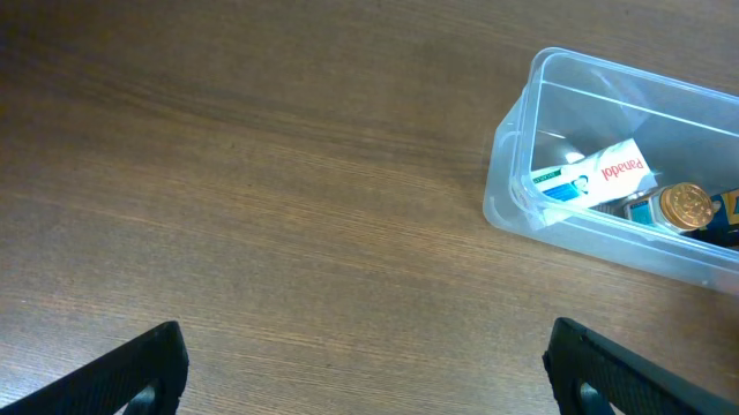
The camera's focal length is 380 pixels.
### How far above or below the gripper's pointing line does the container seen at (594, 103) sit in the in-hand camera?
Up: 0.013 m

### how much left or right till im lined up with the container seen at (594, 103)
Right: 0.193 m

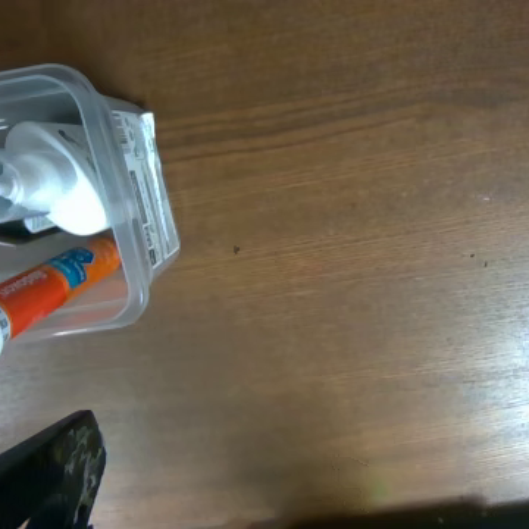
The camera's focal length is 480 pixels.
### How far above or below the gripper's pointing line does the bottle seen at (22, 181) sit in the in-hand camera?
Up: 0.019 m

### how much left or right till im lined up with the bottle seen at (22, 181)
Left: 0.127 m

